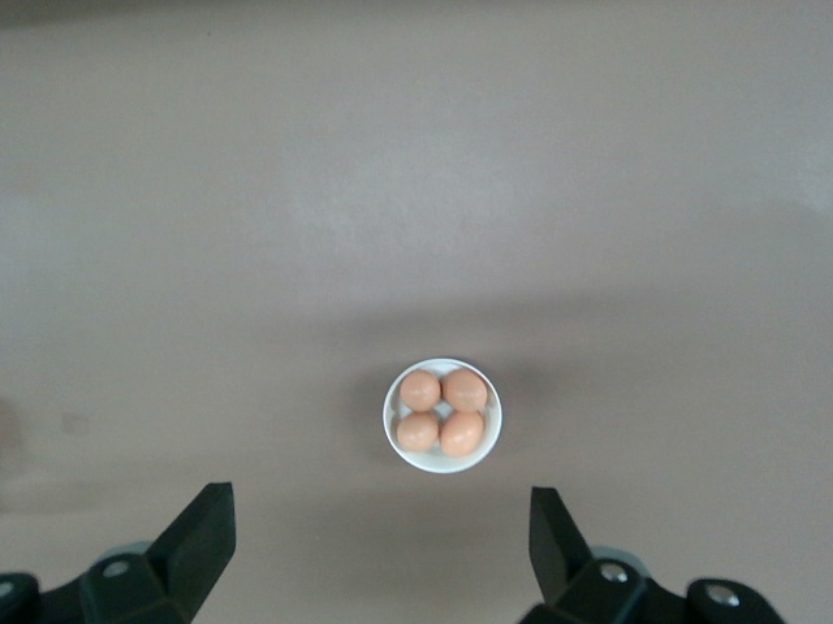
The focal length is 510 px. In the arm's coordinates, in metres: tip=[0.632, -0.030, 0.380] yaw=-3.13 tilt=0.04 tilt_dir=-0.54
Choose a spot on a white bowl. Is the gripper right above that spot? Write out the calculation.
White bowl: at (432, 460)
Spot straight below the gripper: (417, 334)
Offset right in the picture ≈ 0.015 m
Offset up in the picture ≈ -0.127 m
Picture right, in the arm's axes = (cos(yaw), sin(yaw)) = (cos(-3.13), sin(-3.13)) = (-1.000, -0.012)
Picture up, in the arm's axes = (-sin(yaw), cos(yaw)) = (0.012, -1.000)
Move = offset right · picture right + offset up · picture up = 0.015 · (-1.000, -0.012) + (-0.127) · (0.012, -1.000) = (-0.017, 0.127) m
Goal = tip + move = (0.632, -0.030) + (-0.017, 0.127) = (0.615, 0.097) m
Length of the move = √((-0.017)² + 0.127²) = 0.128 m
Lined up (within 0.02 m)? 0.128 ≥ 0.02, so no
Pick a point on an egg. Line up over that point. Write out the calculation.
Egg: at (461, 434)
Spot straight below the gripper: (417, 334)
Offset right in the picture ≈ 0.044 m
Offset up in the picture ≈ -0.097 m
Picture right, in the arm's axes = (cos(yaw), sin(yaw)) = (cos(-3.13), sin(-3.13)) = (-1.000, -0.012)
Picture up, in the arm's axes = (-sin(yaw), cos(yaw)) = (0.012, -1.000)
Move = offset right · picture right + offset up · picture up = 0.044 · (-1.000, -0.012) + (-0.097) · (0.012, -1.000) = (-0.045, 0.096) m
Goal = tip + move = (0.632, -0.030) + (-0.045, 0.096) = (0.587, 0.066) m
Length of the move = √((-0.045)² + 0.096²) = 0.106 m
Already lined up (within 0.02 m)? 0.106 ≥ 0.02, so no
